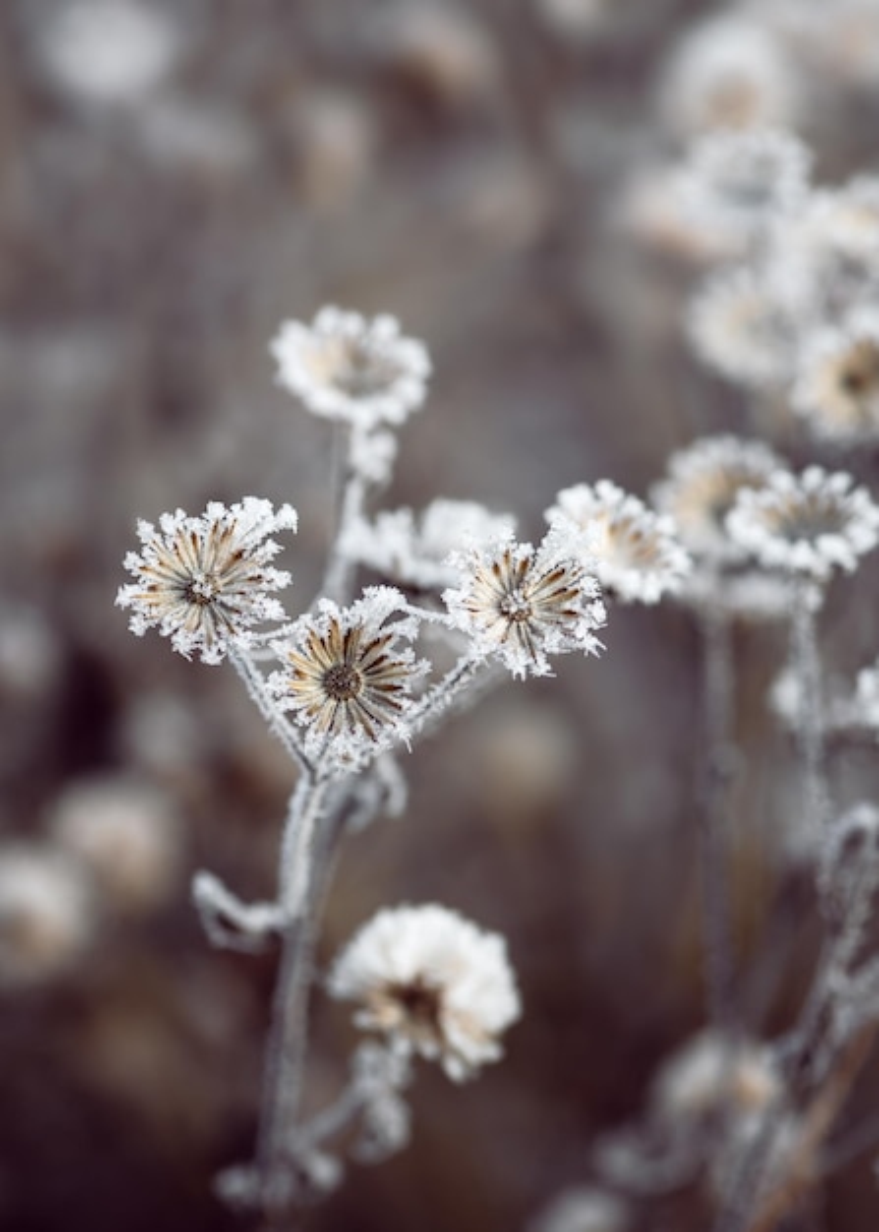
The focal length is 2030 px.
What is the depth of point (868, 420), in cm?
20.7
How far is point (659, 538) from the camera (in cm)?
17.7
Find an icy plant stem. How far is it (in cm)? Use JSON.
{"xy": [290, 988], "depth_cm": 18.6}
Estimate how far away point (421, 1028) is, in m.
0.190
